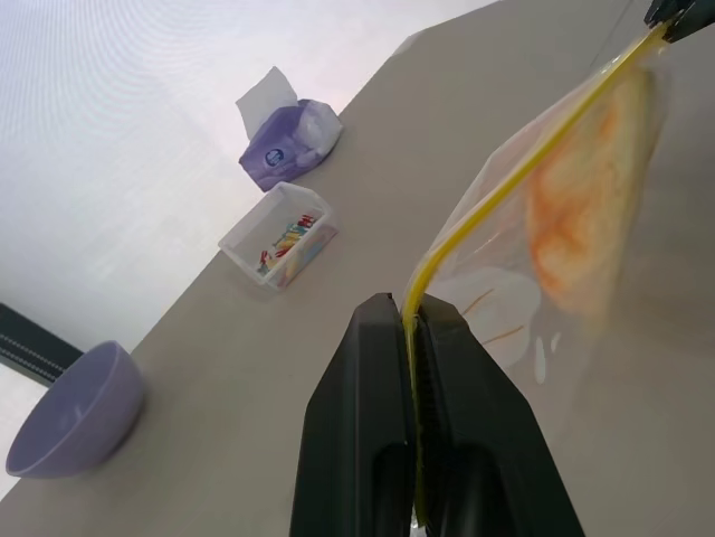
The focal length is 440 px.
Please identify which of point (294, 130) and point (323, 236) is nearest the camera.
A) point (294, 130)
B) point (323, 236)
B
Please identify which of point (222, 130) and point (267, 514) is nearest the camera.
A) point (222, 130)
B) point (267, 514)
B
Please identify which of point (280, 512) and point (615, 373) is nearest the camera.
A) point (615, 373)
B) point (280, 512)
A
